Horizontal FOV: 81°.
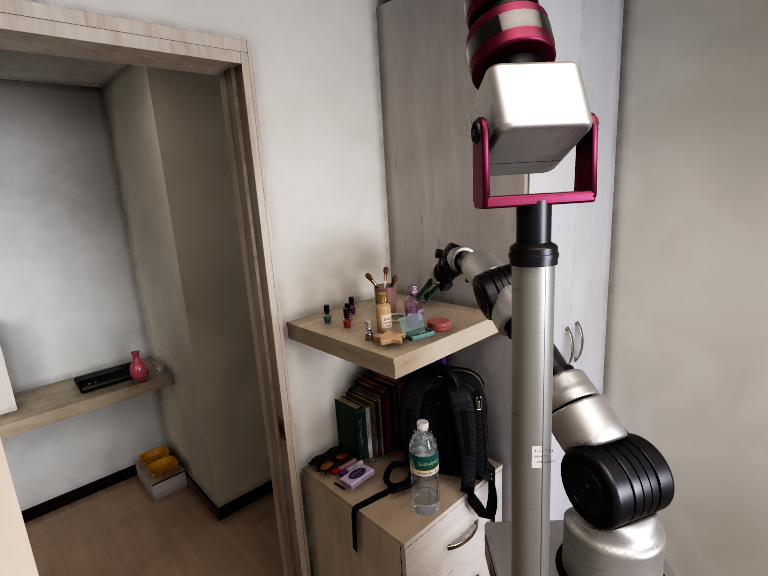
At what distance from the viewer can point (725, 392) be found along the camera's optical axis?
1505mm

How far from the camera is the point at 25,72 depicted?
2137 millimetres

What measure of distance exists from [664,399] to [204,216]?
6.982 ft

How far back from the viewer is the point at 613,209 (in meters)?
1.652

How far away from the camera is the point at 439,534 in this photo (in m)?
1.269

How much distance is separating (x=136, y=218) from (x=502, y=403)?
219.3 centimetres

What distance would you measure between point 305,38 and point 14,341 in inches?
89.61

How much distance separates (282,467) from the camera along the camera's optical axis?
1.492 meters

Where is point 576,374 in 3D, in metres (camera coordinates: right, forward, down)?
(0.330, 0.764, 0.148)

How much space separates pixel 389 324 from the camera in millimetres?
1227

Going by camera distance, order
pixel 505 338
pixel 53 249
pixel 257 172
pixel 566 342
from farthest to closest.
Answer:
pixel 53 249, pixel 566 342, pixel 505 338, pixel 257 172

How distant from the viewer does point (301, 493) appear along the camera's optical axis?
1.508 meters

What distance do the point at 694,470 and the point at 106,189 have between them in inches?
123.92

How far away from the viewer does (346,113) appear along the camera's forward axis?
1.458 metres

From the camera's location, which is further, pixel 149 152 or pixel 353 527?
pixel 149 152

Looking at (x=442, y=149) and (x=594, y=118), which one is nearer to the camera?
(x=594, y=118)

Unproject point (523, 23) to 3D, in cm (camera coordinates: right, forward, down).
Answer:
(16.4, 52.4, -31.0)

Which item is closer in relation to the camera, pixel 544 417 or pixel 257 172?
pixel 544 417

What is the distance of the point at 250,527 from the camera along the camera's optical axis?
236.5cm

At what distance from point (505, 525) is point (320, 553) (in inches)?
36.87

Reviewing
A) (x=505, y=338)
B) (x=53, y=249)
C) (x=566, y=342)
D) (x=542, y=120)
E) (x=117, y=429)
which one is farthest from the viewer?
(x=117, y=429)

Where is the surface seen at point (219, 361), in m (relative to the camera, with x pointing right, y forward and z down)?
(-0.857, 2.325, 0.383)

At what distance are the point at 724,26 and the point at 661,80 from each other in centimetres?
19.7
